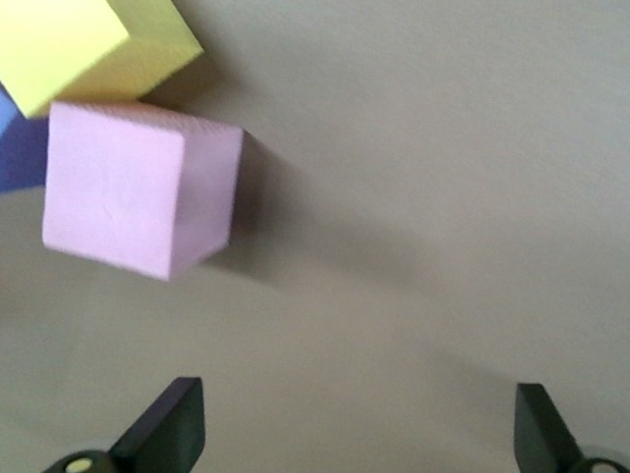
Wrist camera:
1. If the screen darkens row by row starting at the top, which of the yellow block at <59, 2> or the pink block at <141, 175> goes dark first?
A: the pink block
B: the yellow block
B
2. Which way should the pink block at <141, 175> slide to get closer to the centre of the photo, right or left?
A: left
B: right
B
